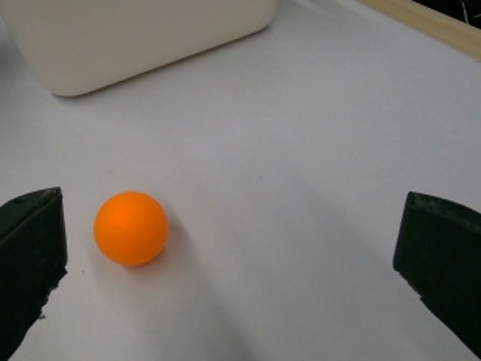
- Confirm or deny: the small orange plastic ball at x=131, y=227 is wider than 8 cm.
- no
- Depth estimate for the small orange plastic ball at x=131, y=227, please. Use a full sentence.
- In camera coordinates, the small orange plastic ball at x=131, y=227 has a depth of 17.2 cm.
